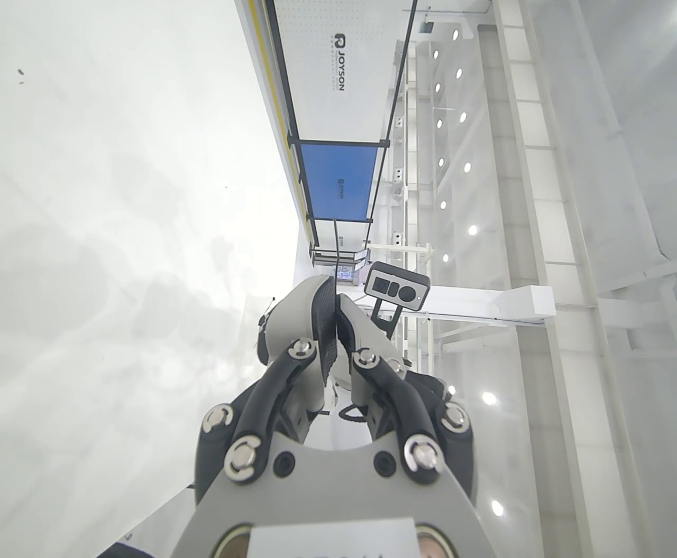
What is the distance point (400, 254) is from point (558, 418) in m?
3.310

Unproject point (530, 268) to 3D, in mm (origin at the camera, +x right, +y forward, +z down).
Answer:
(2416, 2912, -288)

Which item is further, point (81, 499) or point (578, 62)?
point (578, 62)

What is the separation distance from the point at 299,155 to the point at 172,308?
2668 mm

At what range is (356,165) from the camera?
8.381ft

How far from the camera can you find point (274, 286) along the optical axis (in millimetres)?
644

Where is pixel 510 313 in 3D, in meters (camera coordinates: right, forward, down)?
(1.815, 2.447, 0.213)

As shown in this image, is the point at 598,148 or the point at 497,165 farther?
the point at 497,165

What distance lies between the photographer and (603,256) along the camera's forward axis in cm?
221.9

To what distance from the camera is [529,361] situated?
2690 millimetres

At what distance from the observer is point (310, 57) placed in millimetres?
1752

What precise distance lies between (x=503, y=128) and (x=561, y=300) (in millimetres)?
2634

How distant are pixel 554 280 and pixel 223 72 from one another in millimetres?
3190

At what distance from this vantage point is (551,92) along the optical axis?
2.794 meters

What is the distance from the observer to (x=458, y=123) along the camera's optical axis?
413.5 cm

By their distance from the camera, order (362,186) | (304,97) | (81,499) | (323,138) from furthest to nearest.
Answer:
(362,186) → (323,138) → (304,97) → (81,499)

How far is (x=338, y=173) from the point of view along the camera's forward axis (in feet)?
8.756
